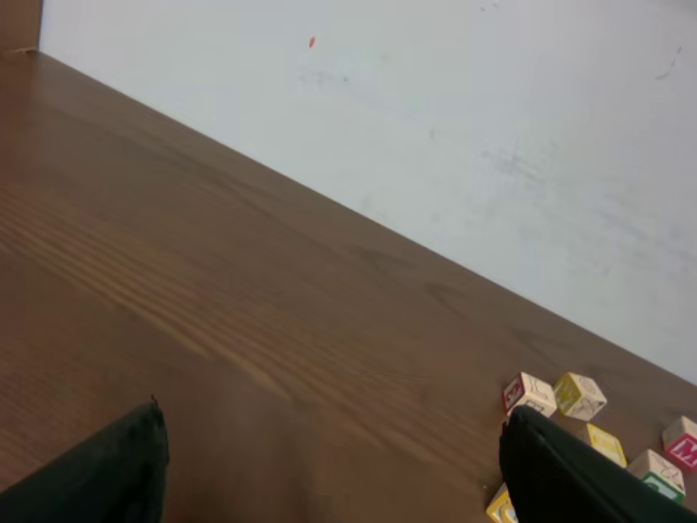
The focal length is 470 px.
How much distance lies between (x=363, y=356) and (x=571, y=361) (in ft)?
0.919

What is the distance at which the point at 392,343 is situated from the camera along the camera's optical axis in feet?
1.390

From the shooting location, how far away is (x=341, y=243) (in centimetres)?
54.1

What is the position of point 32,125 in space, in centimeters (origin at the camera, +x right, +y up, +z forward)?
(-32.8, 14.1, 47.6)

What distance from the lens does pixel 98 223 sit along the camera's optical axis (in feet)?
1.281

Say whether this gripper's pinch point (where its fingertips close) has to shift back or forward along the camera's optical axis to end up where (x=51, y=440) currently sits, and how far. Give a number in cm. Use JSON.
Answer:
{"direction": "forward", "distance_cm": 14.0}

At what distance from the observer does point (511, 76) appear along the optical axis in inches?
20.64

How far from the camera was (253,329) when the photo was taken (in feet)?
1.193

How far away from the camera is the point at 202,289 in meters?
0.376

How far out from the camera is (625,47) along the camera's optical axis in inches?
19.41

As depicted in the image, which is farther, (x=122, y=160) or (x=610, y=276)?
(x=610, y=276)

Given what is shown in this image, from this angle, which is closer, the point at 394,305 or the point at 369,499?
the point at 369,499

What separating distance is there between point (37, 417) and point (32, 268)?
0.125 metres

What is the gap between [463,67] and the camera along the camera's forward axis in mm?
531

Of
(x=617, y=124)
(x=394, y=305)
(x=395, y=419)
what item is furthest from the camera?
(x=617, y=124)

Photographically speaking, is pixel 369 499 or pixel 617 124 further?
pixel 617 124

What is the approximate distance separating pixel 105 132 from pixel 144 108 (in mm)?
120

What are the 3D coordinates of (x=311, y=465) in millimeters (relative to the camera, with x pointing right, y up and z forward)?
(-23, -125, 287)

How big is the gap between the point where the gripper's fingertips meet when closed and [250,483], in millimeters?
195

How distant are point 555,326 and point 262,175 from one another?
0.418 metres

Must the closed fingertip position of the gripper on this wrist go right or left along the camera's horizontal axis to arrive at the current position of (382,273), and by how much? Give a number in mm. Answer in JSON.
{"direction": "right", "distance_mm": 41}

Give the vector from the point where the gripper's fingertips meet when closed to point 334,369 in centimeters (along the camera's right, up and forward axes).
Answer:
(-0.7, -5.0, 26.9)

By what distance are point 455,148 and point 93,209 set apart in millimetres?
398

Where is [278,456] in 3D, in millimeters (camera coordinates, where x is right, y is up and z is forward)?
(-43, -118, 282)

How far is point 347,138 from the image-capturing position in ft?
1.943

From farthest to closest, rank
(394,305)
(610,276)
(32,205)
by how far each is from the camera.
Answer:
(610,276), (394,305), (32,205)

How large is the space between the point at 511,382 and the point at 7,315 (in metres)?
0.409
